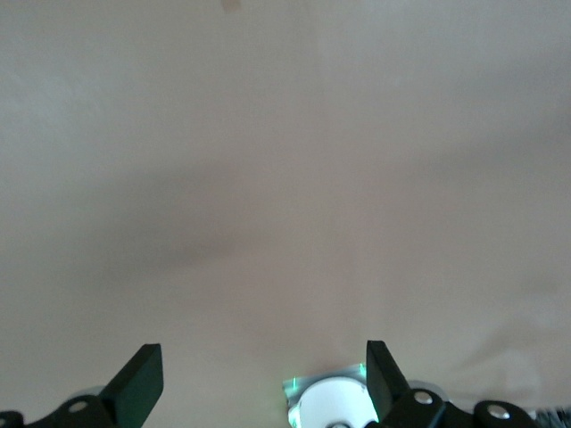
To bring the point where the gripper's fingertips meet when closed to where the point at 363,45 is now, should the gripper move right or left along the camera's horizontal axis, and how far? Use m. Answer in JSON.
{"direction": "right", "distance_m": 0.110}

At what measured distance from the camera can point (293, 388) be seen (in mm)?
676

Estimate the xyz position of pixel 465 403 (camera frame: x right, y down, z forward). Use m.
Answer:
(0.373, 0.391, 0.722)

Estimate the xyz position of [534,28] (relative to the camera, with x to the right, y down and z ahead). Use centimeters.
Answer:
(32.8, -25.3, 45.7)

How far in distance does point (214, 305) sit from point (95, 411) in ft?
1.66

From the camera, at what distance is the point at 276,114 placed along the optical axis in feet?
1.57

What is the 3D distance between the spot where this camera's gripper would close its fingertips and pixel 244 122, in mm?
376

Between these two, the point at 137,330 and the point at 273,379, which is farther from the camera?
the point at 273,379

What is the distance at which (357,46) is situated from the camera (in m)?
0.45

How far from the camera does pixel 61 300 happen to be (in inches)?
22.43

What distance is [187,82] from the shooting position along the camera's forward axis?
0.46 meters

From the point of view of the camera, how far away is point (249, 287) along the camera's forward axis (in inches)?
22.96

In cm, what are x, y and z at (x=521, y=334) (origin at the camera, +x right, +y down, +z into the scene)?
(44.9, 22.5, 65.9)

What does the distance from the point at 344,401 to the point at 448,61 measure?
588 mm

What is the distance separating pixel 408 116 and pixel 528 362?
57.0 centimetres

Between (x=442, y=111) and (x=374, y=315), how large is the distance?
359 mm

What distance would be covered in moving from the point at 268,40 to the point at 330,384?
1.962 ft

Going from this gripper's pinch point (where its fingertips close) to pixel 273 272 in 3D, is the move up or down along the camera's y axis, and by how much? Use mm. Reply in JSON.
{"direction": "down", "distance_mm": 28}

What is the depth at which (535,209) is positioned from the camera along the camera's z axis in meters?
0.56

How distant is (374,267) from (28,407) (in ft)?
2.28

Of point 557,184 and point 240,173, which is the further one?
point 557,184

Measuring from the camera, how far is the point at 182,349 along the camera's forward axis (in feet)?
2.05

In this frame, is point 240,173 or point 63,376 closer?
point 240,173

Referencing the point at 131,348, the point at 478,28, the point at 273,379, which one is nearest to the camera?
the point at 478,28

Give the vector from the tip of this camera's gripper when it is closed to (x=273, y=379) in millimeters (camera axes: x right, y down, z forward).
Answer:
(-18, 250, 500)

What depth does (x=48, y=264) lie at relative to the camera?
54.4 cm

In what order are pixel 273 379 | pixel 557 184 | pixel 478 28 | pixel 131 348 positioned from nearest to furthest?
pixel 478 28, pixel 557 184, pixel 131 348, pixel 273 379
